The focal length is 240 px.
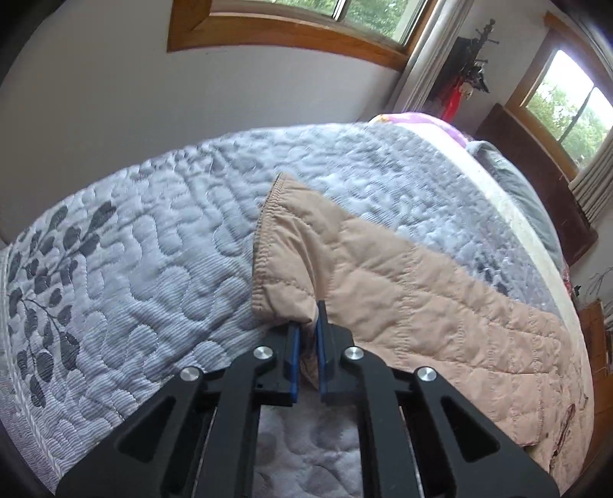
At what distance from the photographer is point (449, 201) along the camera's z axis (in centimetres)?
28.3

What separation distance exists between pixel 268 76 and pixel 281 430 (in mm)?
1103

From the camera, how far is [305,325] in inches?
4.30

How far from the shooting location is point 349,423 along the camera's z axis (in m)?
0.115

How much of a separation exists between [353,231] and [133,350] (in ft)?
0.555

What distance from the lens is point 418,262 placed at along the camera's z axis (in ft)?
0.555

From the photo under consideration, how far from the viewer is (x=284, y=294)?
0.376ft

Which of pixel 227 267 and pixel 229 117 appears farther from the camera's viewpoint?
pixel 229 117

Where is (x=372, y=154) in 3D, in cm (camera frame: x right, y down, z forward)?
(8.6, -12.8, 28.3)

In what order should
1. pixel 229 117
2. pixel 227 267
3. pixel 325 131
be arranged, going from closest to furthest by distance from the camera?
pixel 227 267 < pixel 325 131 < pixel 229 117

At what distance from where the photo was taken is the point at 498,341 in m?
0.150

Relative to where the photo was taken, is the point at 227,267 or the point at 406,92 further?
the point at 406,92

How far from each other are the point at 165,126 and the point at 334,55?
856 millimetres

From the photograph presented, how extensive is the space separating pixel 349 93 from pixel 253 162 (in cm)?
126.6

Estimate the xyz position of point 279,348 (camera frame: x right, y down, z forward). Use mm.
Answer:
(-11, 39, 89)

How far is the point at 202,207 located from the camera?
0.551 ft

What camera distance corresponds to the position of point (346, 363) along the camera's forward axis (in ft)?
0.262
